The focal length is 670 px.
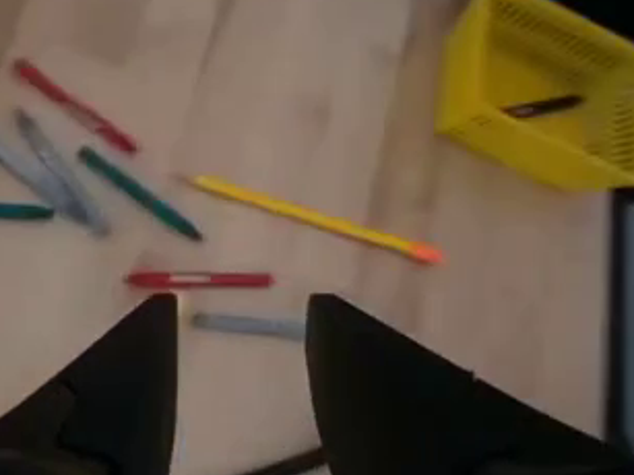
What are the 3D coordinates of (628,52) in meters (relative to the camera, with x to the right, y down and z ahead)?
(0.227, -0.138, 0.542)

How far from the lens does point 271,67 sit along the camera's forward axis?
0.451 metres

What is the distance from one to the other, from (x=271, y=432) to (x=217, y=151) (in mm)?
171

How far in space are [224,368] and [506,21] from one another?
1.096 ft

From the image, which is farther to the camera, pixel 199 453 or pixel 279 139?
pixel 279 139

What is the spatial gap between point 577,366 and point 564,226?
4.09 inches

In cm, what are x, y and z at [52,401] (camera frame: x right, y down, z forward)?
(-2.7, 1.7, 6.6)

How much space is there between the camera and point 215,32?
1.436ft

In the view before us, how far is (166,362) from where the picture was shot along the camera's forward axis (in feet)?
0.283

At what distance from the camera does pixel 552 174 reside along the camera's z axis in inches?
20.66

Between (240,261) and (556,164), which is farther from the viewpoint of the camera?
(556,164)

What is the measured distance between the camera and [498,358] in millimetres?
476

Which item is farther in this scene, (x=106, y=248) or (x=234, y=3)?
(x=234, y=3)

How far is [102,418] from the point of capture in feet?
0.208

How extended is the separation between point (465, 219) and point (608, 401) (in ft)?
0.524

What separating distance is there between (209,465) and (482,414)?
12.48 inches

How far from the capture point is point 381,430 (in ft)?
0.260

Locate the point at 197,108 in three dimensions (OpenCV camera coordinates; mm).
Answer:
(-76, -82, 415)

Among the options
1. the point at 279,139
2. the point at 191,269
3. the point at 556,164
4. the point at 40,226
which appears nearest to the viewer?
the point at 40,226

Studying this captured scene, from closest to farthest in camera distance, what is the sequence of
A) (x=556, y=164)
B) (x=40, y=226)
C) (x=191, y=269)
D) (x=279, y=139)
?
(x=40, y=226), (x=191, y=269), (x=279, y=139), (x=556, y=164)

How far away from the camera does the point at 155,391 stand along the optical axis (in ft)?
0.253

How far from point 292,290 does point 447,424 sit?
0.347 m

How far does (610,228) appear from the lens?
1.849 feet
